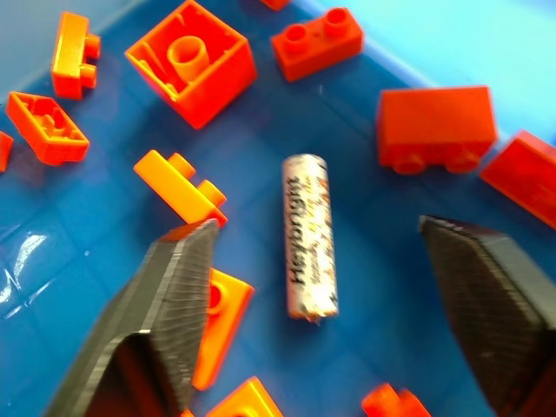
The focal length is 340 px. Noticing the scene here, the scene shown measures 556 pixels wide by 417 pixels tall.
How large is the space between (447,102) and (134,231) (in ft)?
0.363

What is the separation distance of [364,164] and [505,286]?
0.203 feet

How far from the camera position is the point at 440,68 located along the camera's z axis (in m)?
0.123

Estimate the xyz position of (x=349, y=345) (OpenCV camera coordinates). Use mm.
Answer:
(21, 39, 97)

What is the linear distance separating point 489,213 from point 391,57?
6.6 centimetres

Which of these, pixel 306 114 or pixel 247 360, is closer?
pixel 247 360

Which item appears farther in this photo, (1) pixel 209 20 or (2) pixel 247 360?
(1) pixel 209 20

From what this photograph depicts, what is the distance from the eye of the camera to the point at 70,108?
5.60 inches

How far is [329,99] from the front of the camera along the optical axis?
0.412 feet

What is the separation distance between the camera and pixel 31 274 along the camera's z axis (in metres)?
0.120

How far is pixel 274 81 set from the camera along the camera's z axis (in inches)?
5.21

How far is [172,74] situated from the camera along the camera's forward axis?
12.3cm

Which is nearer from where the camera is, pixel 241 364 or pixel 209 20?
pixel 241 364

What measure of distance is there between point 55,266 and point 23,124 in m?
0.055

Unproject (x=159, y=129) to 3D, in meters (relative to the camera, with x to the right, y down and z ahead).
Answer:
(-0.045, -0.030, 0.133)

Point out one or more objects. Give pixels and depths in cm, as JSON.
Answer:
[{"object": "battery", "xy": [308, 247], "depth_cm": 9.8}]

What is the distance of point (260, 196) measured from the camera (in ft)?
0.384

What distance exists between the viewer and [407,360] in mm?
92
